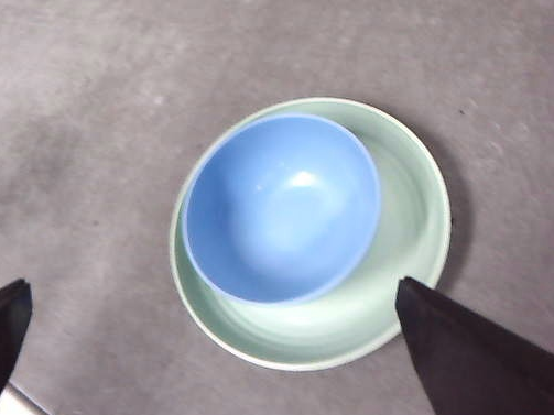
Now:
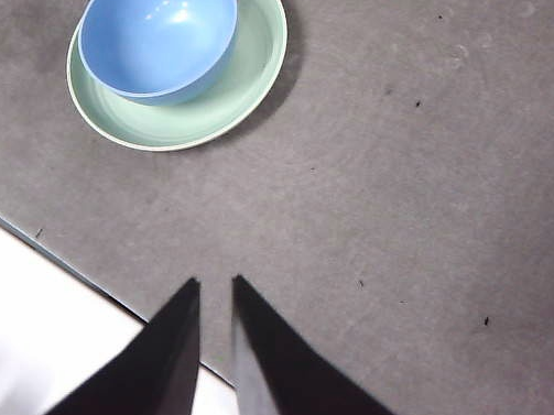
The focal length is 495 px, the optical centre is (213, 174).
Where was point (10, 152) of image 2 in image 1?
[31, 319]
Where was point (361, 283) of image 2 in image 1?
out of view
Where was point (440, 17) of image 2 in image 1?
[464, 113]
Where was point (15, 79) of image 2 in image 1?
[36, 239]
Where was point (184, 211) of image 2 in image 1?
[204, 379]
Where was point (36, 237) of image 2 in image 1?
out of view
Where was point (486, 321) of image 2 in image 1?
out of view
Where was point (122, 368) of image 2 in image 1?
on the gripper
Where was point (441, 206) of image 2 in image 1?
hidden
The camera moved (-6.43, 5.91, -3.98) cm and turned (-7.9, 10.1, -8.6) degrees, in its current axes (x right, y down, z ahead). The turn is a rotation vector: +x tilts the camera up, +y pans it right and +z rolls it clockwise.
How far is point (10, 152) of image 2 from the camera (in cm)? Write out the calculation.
Match in image 1: (31, 319)
Lens distortion: small
Without the rotation = (31, 319) rotated by (7.9, -10.1, 8.6) degrees = (-85, 220)
Parallax in x = -85 - 10 = -95 px
Pixels from centre = -85 - 213 = -298 px
Depth = (focal length * move right - pixels from centre * move ahead) / parallax = (495 * (-6.43) - (-298) * (-3.98)) / (-95) = (-3182.85 - 1186.04) / (-95) = -4368.89 / (-95) = 46.0 cm
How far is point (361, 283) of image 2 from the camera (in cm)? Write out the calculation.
Match in image 1: out of view, so can't triangulate
Depth ≈ 35.4 cm
